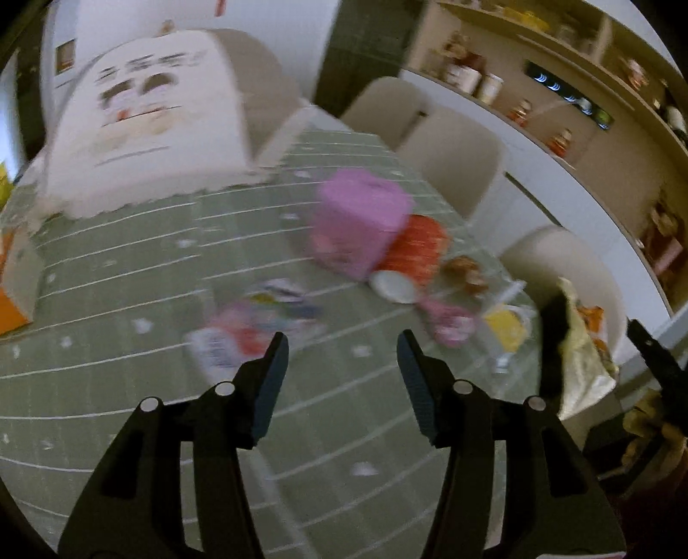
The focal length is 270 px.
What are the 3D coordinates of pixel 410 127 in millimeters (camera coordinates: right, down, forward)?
(313, -664, 1032)

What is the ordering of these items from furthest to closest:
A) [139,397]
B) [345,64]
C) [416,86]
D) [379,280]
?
[345,64] > [416,86] > [379,280] > [139,397]

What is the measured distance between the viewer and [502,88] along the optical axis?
0.898m

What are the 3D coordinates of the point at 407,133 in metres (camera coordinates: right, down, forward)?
(0.298, -0.637, 1.045)

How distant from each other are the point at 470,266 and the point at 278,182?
11.99 inches

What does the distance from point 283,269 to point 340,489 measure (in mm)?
218

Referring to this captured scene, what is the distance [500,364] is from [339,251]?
0.239 m

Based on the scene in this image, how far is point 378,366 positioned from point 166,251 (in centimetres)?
25.3

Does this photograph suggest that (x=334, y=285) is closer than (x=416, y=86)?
Yes

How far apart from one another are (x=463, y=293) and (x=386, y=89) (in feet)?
3.961

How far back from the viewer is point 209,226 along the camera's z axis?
0.931 feet

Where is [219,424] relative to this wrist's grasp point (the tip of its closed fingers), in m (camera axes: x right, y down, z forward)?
(-0.034, 0.008, -0.070)

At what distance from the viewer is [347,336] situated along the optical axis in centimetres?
24.6

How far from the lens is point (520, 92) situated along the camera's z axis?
2.709 feet

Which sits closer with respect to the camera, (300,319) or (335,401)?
(335,401)

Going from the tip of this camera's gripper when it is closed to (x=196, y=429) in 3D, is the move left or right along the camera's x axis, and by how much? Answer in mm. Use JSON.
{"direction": "left", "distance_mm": 40}

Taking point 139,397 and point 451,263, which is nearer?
point 139,397

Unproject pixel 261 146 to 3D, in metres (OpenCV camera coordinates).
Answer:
(-0.138, -0.221, 0.404)

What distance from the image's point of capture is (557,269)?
38.6 centimetres

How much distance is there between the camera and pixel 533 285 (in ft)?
1.334

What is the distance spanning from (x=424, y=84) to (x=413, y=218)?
45.89 inches

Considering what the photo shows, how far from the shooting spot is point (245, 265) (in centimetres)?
26.5

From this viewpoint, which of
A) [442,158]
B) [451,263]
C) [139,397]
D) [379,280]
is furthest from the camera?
[442,158]

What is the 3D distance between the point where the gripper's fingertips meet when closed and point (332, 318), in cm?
12.5

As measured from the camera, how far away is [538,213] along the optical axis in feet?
2.599

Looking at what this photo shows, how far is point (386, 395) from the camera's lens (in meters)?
0.218

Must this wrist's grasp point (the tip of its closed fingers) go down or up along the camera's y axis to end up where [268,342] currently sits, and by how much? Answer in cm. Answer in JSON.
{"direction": "down", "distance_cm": 2.4}
